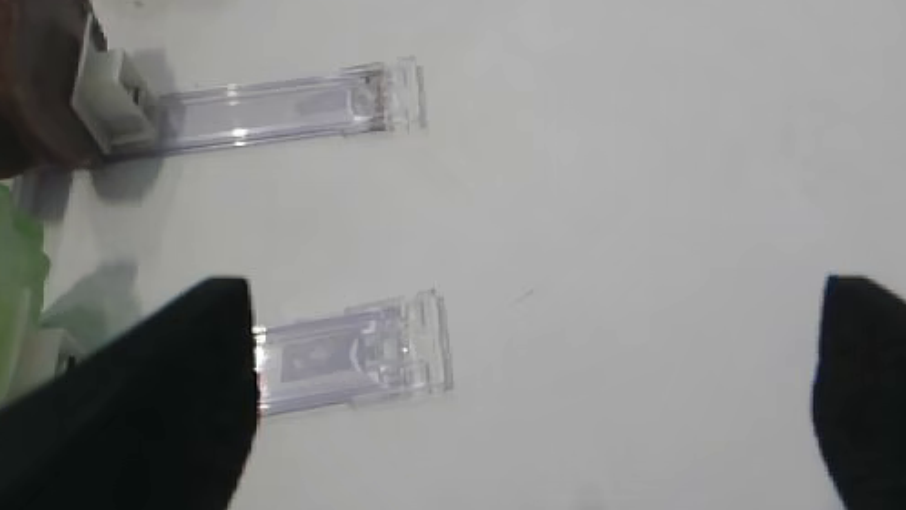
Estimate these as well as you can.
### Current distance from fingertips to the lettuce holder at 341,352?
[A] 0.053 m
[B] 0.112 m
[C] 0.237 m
C

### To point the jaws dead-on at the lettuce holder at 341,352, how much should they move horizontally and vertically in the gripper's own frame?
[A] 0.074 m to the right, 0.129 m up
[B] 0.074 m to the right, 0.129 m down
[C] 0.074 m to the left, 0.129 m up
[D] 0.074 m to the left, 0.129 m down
D

